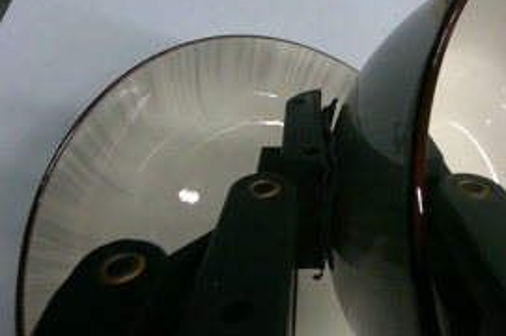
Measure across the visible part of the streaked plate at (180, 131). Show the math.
Real size ≈ 12.9 cm
Edge pixels: (21, 295), (279, 41)
Size in pixels = sqrt((279 - 21)^2 + (295 - 41)^2) = 362 px
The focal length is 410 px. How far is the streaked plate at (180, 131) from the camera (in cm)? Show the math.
Distance = focal length * real size / size in pixels = 410 * 12.9 / 362 = 14.6 cm
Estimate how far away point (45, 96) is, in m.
0.150
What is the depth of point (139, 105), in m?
0.144
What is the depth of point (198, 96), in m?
0.168
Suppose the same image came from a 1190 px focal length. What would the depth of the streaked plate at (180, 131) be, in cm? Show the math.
Distance = focal length * real size / size in pixels = 1190 * 12.9 / 362 = 42.4 cm
